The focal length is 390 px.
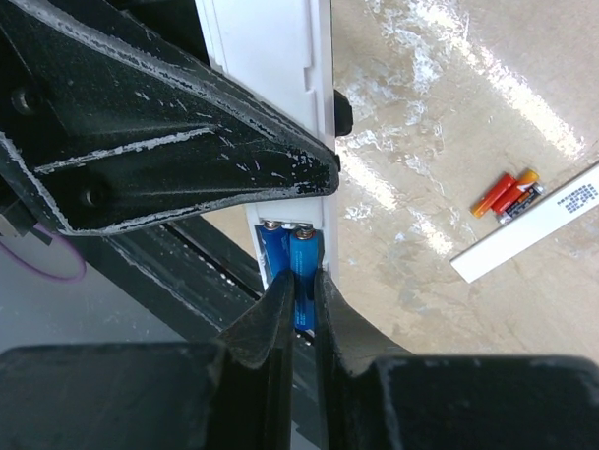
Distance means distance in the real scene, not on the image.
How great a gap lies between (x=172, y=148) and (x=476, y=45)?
0.269 meters

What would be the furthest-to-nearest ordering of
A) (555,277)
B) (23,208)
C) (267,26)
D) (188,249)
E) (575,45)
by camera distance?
(188,249) > (555,277) > (575,45) > (23,208) > (267,26)

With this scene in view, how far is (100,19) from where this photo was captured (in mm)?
86

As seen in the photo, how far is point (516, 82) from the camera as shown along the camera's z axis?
0.947ft

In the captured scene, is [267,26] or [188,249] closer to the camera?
[267,26]

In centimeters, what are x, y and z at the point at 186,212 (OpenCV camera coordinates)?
(-3.3, -0.4, 11.3)

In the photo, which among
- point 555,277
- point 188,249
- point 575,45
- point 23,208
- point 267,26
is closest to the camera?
point 267,26

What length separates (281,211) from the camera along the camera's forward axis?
0.127 m

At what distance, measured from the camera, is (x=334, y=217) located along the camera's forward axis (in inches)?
5.33

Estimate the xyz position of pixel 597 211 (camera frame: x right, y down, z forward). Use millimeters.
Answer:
(245, -11, 309)

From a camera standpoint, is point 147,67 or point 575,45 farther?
point 575,45

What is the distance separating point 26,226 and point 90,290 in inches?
16.35

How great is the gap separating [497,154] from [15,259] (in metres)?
0.550

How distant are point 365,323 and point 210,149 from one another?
0.061 meters

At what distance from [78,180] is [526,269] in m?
0.359

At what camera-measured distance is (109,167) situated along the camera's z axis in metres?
0.115

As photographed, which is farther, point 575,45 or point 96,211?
point 575,45

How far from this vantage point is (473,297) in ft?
1.205

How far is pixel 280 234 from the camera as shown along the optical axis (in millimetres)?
136

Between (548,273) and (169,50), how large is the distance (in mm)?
365

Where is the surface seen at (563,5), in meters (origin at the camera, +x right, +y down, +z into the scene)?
(0.183, -0.152, 0.264)

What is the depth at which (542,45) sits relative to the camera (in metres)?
0.276

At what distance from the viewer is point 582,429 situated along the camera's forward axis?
0.029m
